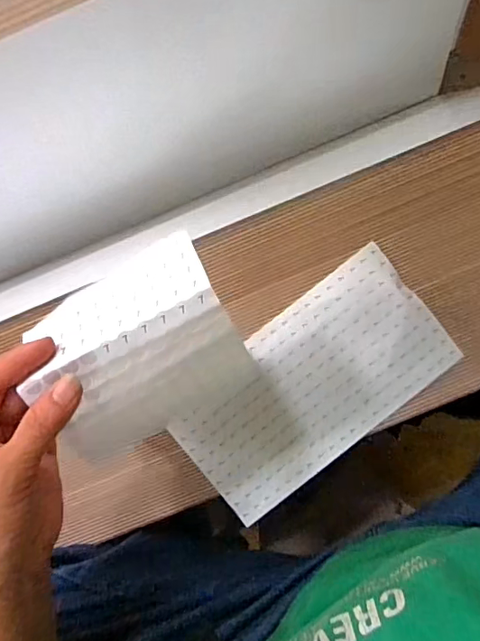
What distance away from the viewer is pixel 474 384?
426 millimetres

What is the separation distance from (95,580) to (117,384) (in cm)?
19.1

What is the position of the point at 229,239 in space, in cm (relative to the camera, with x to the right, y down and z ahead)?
(-0.8, -6.5, 41.1)

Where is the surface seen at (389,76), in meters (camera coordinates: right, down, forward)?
(0.202, -0.330, 0.692)

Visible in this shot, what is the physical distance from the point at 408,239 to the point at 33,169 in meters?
0.543

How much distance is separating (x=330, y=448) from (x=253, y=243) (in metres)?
0.183

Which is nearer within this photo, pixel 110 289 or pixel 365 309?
pixel 110 289

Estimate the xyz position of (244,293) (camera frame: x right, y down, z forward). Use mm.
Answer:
(3, -22, 420)

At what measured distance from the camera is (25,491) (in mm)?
264

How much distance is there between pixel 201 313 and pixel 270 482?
0.682 ft

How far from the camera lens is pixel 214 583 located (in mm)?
426

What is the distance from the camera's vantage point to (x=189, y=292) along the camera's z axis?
28.4cm

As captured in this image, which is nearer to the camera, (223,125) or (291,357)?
(291,357)

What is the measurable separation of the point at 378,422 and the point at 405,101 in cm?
50.7

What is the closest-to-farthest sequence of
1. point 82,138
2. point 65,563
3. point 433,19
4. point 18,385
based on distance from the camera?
point 18,385, point 65,563, point 433,19, point 82,138

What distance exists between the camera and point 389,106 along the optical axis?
0.729 metres

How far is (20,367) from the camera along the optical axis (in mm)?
285

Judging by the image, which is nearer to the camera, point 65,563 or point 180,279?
point 180,279

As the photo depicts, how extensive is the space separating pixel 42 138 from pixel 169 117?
180 mm

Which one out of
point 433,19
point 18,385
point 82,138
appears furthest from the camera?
point 82,138

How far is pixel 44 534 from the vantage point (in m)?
0.290

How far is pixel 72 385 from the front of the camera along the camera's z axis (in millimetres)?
269

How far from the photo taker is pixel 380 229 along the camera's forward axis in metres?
0.421
